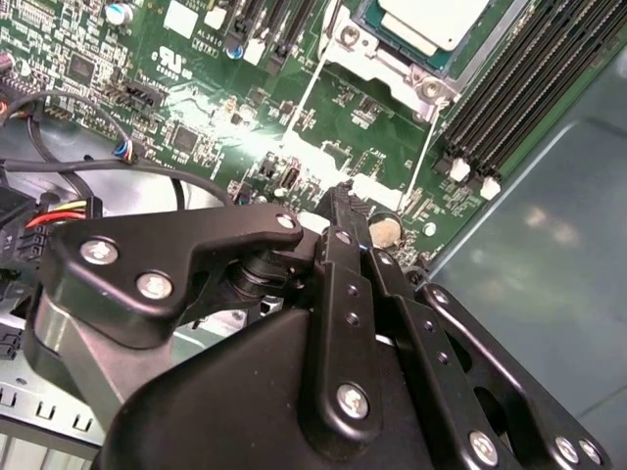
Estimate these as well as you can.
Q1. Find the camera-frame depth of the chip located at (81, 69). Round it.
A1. Roughly 7 inches.

